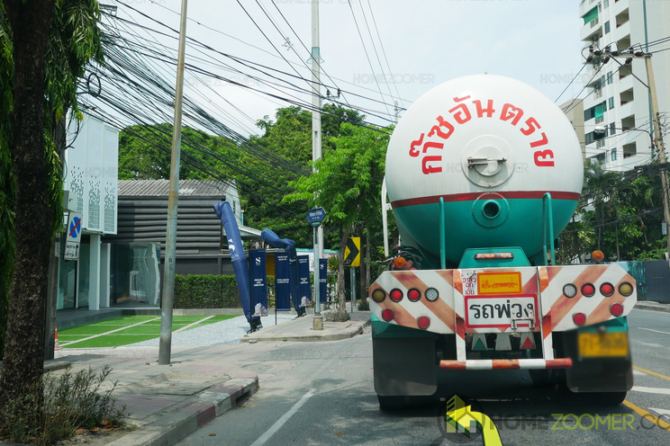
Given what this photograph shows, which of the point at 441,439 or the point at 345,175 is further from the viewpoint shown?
the point at 345,175

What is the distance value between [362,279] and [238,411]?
2308 centimetres

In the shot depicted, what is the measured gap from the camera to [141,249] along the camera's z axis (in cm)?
2603

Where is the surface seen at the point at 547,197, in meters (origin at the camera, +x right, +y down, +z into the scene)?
(2.17, -0.26, 6.22)

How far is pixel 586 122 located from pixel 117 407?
65524 millimetres

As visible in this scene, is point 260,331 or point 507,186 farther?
point 260,331

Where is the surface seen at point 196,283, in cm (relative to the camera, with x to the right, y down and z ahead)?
(-587, 258, 2628)

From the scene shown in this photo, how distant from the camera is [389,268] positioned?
25.2 feet

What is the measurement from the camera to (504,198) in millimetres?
6163

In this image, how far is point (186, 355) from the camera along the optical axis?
12961 millimetres

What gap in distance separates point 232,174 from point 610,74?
3244cm

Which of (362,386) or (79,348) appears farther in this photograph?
(79,348)

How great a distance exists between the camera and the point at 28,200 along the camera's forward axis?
18.4 ft

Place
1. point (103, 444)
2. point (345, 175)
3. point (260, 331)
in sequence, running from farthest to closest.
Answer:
1. point (345, 175)
2. point (260, 331)
3. point (103, 444)

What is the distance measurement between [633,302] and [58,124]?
31.0 feet

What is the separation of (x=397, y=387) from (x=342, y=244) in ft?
52.1

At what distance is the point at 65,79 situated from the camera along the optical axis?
9979 millimetres

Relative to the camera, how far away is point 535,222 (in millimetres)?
6316

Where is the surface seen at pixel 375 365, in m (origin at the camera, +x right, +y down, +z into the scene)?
(0.42, 1.47, 6.32)

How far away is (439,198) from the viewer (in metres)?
6.33

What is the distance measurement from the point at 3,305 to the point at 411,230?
6.71 m

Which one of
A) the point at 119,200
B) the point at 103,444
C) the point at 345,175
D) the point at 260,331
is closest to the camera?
the point at 103,444

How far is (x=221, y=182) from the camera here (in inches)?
1249
